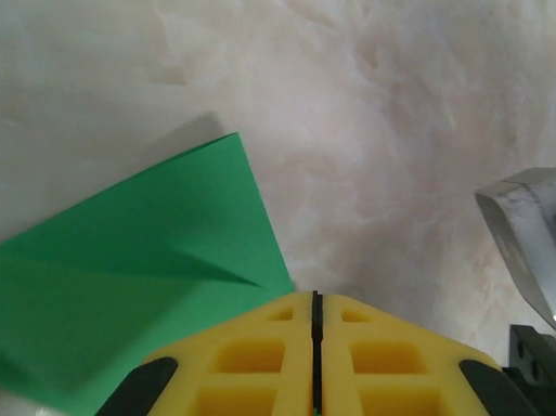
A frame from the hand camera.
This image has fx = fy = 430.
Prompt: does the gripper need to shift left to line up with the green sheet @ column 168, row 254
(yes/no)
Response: yes

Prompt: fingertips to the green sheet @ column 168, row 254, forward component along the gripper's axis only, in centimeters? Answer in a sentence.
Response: Ignoring sideways offset, the green sheet @ column 168, row 254 is ahead of the fingertips along the gripper's pointing direction by 1.8 centimeters.

